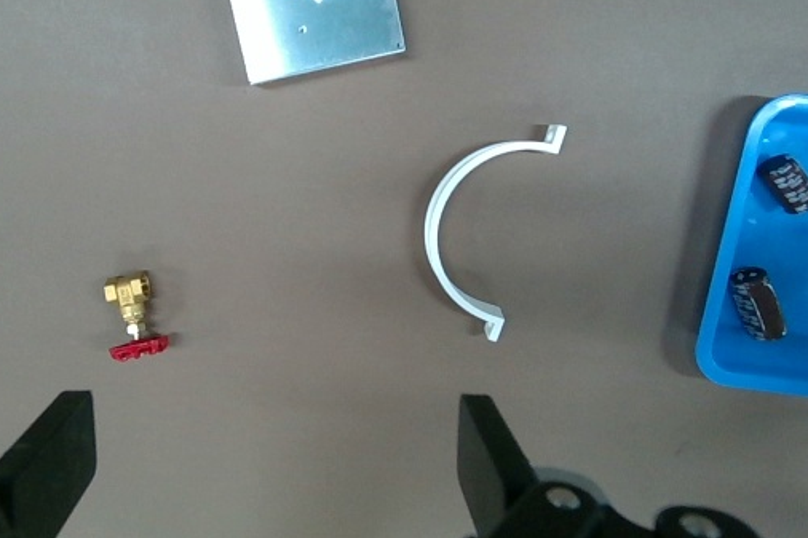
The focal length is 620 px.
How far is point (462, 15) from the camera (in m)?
0.534
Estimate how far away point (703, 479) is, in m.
0.601
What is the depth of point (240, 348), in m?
0.580
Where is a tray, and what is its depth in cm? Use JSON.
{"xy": [762, 235], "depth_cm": 56.1}
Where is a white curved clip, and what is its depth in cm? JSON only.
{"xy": [489, 313], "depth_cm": 54.9}
